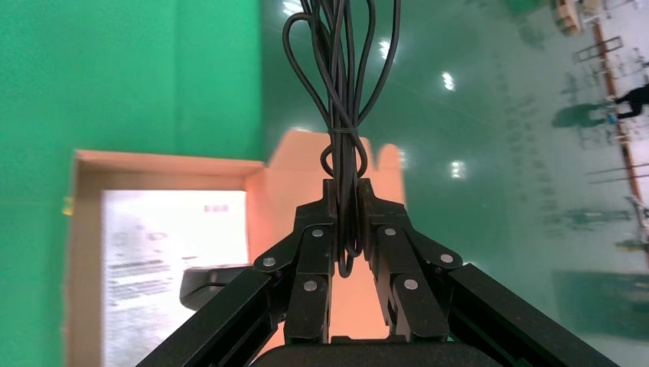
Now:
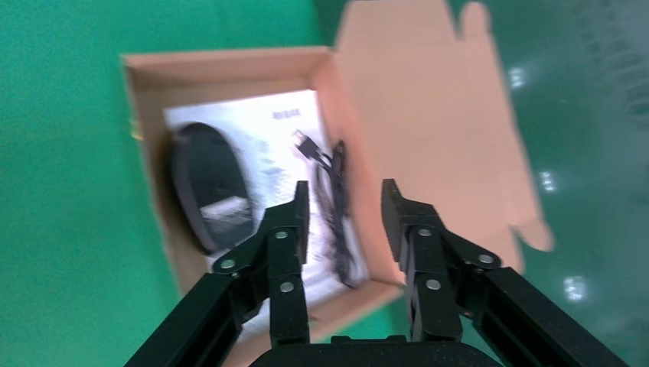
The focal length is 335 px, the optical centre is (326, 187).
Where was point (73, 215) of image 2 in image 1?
out of view
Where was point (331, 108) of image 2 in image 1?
[256, 209]
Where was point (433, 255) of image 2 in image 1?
on the gripper
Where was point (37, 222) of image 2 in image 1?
out of view
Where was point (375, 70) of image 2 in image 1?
[303, 180]
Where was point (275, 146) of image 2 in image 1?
[197, 235]
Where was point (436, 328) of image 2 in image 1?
on the gripper
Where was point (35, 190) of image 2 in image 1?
out of view
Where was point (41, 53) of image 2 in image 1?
out of view
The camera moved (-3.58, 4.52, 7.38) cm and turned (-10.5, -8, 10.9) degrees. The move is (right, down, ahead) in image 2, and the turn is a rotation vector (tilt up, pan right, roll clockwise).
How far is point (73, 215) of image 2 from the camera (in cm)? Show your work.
In image 1: out of view, so can't triangulate
Estimated depth ≈ 24.4 cm
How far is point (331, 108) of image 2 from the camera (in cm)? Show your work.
In image 1: (256, 209)
Lens distortion: small
Without the rotation = (256, 209) rotated by (10.5, 8, -10.9) degrees = (303, 156)
Disparity in y = 156 − 108 = 48 px
Pixels from centre = 156 − 187 = -31 px
Depth = (focal length × move down − pixels from centre × move ahead) ÷ disparity = (335 × 4.52 − (-31) × 7.38) ÷ 48 = (1514.2 − (-228.78)) ÷ 48 = 1742.98 ÷ 48 = 36.3 cm
